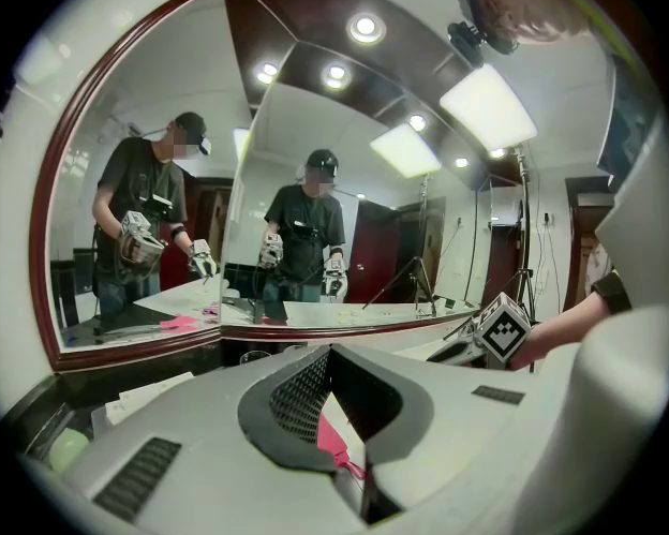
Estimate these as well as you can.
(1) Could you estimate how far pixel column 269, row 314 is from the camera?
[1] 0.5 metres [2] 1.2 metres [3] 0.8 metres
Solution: [3]
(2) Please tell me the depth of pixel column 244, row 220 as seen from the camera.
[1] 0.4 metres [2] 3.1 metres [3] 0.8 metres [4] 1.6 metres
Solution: [4]
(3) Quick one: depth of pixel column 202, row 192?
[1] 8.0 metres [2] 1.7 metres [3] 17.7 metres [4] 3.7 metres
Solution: [2]
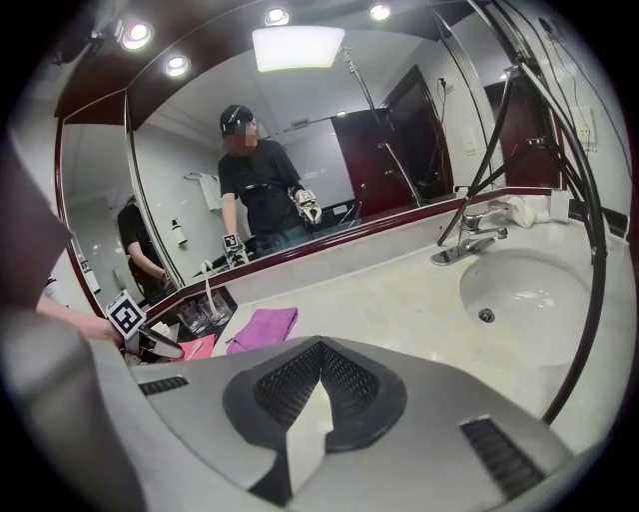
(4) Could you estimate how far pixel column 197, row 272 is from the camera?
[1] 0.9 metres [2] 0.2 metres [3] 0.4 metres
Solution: [1]
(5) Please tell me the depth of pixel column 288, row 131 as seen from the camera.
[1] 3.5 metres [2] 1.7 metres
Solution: [2]
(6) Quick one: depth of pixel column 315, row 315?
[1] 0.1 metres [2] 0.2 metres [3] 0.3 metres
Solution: [3]
